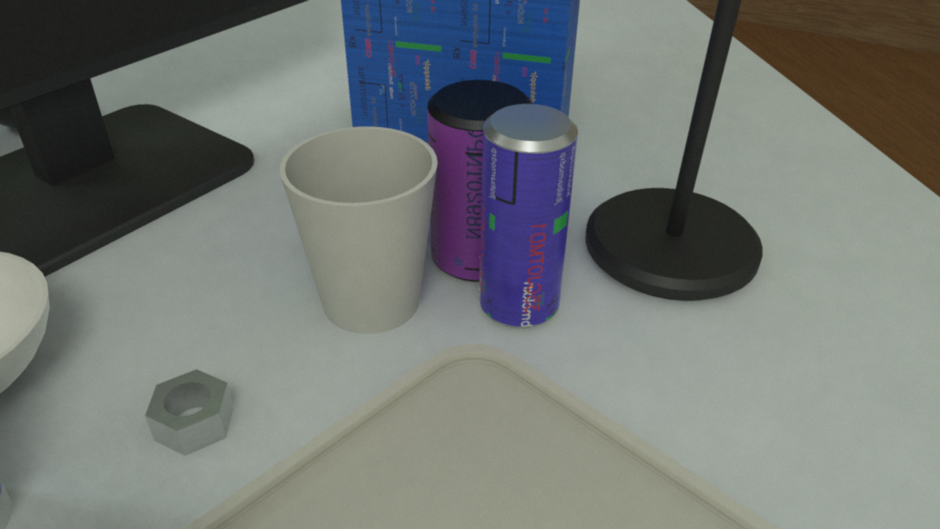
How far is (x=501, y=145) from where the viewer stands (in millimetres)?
414

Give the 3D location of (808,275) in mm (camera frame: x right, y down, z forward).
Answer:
(236, 8, 537)

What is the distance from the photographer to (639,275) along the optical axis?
0.511 metres

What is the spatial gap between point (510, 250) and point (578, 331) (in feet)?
0.258

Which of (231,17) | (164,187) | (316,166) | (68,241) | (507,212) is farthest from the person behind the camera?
(231,17)

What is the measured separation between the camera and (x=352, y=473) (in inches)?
15.65

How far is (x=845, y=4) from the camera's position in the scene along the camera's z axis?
2584 millimetres

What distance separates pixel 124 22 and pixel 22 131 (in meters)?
0.113

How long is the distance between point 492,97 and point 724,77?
1.372 ft

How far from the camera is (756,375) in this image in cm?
46.1

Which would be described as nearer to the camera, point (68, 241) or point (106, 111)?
point (68, 241)

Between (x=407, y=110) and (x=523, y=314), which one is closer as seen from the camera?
(x=523, y=314)

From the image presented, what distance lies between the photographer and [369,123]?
585mm

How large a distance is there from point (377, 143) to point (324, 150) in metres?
0.033

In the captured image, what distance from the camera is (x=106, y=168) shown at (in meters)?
0.623

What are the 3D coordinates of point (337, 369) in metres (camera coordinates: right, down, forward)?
(-0.079, 0.063, 0.461)

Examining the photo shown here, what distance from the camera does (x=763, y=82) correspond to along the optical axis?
2.599 ft
